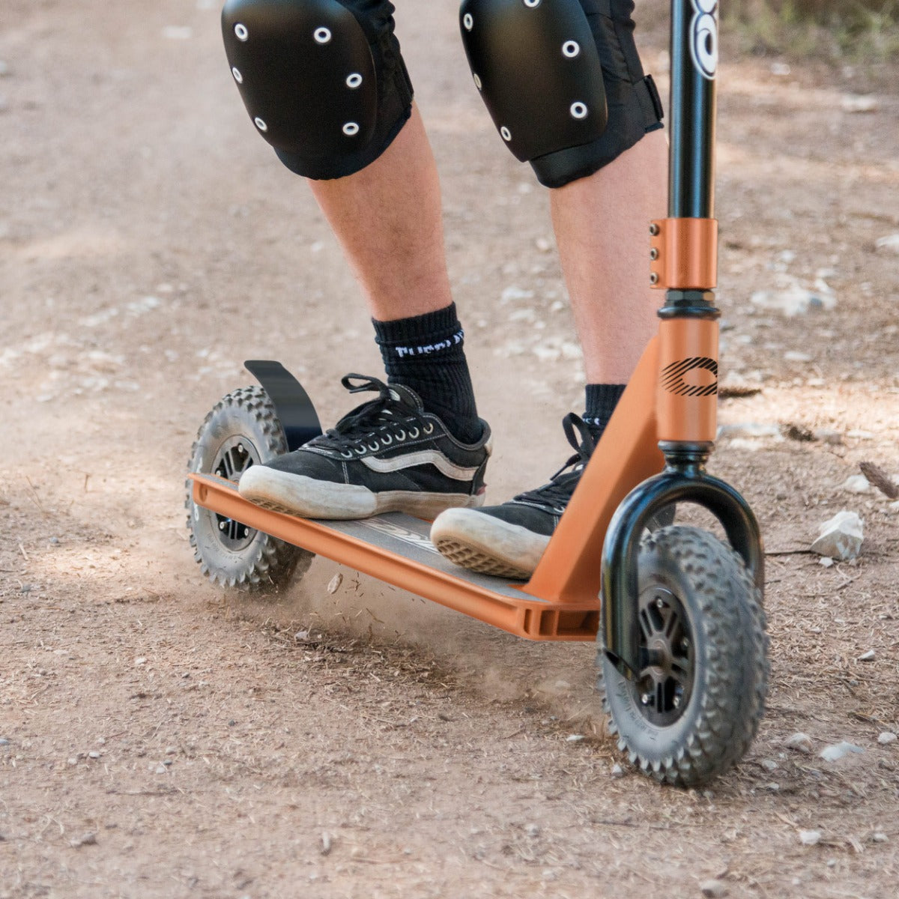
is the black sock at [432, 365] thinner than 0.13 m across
Yep
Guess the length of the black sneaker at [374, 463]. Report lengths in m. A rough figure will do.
Around 0.3 m
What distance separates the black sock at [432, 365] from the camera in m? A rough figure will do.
Around 1.9 m
